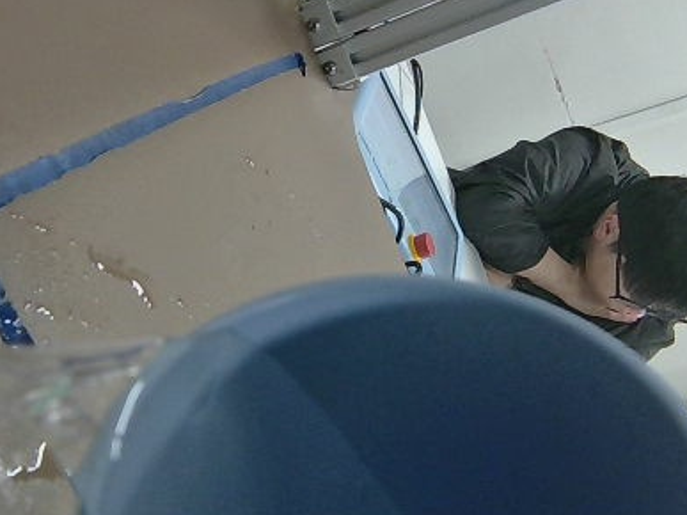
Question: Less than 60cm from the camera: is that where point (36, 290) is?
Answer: Yes

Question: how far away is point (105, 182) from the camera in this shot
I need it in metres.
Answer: Looks like 0.328m.

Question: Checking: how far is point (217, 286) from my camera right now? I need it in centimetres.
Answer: It's roughly 38.9cm from the lens.

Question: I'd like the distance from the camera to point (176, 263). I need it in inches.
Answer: I'd say 14.2in.

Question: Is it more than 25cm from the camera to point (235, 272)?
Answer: Yes

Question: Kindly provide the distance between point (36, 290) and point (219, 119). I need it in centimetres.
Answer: Looks like 18.2cm.

